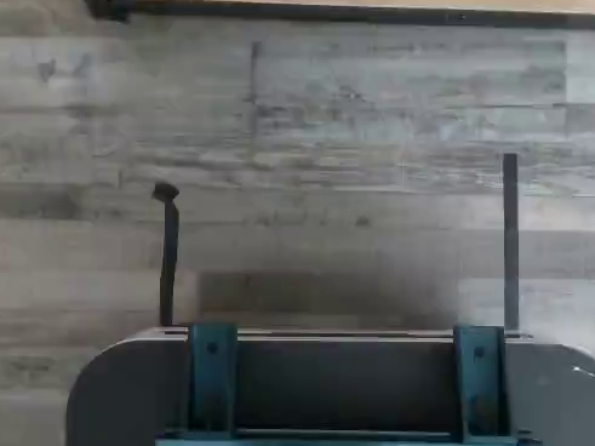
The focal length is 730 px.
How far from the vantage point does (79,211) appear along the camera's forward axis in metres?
1.00

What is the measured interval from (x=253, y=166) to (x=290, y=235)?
4.23 inches

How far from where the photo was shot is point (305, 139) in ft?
3.29

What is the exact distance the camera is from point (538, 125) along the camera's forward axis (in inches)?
39.42

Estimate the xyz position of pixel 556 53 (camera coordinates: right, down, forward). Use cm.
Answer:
(35.3, -23.0, 100.7)

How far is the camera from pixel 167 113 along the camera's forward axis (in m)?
1.00

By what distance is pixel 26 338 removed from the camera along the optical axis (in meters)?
1.00

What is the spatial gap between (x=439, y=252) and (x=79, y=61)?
55.6cm

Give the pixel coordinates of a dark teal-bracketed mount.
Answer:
[213,382]

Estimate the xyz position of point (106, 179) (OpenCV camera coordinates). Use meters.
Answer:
(-0.262, -0.059, 1.000)

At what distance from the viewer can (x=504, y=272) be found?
1.01 m

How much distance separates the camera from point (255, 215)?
1002 millimetres

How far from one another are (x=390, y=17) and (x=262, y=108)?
22.1 cm

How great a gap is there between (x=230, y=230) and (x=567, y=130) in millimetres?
481

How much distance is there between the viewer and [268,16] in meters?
1.02
